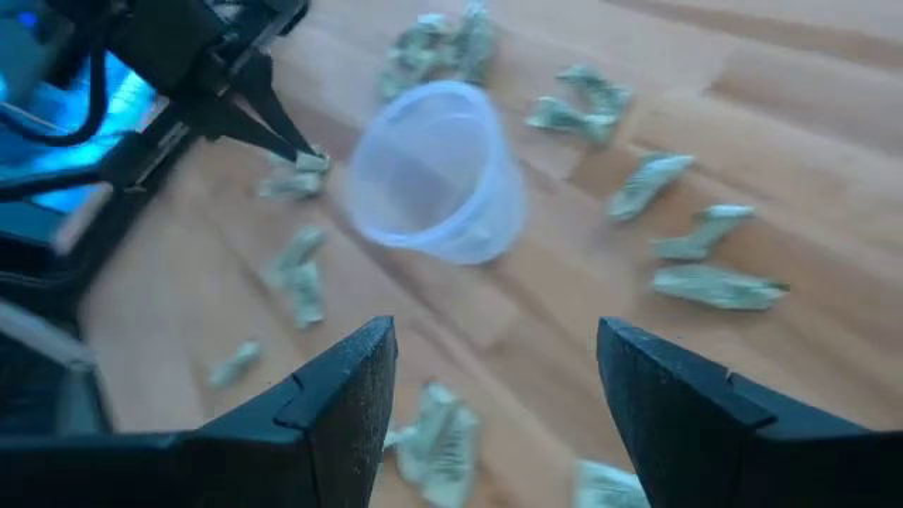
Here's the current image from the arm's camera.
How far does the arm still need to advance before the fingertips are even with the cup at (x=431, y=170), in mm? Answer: approx. 246 millimeters
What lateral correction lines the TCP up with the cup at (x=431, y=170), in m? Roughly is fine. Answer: 0.03 meters to the left
